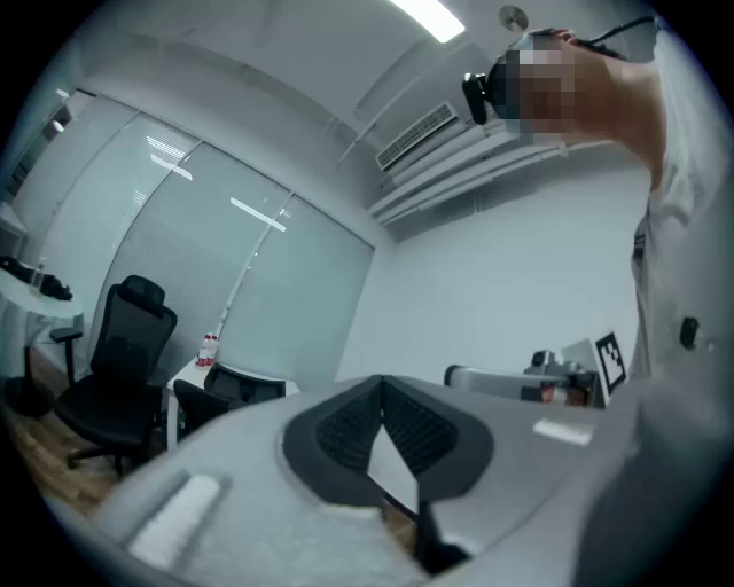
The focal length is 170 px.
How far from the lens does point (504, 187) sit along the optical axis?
1.127m

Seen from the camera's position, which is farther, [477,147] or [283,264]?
[283,264]

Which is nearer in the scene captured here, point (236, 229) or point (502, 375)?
point (502, 375)

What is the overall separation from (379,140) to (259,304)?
1.943 meters

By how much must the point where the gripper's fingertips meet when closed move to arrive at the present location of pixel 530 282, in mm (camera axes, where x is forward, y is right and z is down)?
(701, 942, -112)

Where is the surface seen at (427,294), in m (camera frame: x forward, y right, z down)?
(1.437, 0.485, 0.014)

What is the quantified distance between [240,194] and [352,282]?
54.74 inches

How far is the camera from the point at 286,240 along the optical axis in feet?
4.737

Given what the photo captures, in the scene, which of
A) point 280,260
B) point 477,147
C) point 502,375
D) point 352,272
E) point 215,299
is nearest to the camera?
point 502,375

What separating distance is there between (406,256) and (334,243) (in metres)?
0.788

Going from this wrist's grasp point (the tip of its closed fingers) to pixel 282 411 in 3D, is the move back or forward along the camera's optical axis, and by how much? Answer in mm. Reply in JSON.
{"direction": "back", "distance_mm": 52}

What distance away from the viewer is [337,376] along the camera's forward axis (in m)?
1.647

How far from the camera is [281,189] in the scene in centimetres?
142.8

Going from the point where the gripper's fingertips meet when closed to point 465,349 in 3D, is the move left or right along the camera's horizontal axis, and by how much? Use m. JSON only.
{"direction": "right", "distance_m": 0.602}

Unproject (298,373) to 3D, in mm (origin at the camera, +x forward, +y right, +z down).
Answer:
(1418, -650, 733)

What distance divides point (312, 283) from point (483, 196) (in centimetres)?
177.4

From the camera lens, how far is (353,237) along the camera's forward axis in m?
1.884

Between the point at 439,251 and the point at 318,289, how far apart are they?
3.891 ft

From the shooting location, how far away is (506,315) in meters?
0.877

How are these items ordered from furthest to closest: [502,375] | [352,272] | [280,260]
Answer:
[352,272] → [280,260] → [502,375]

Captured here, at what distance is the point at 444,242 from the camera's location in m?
1.486

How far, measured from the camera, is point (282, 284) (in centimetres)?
140.6

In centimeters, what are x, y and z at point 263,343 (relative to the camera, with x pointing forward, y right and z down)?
(126.8, -88.9, 42.3)

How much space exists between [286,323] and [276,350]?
0.241 meters

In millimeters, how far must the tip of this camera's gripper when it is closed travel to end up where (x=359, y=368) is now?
1792

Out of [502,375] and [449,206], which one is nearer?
[502,375]

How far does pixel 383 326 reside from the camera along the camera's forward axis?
1.714 meters
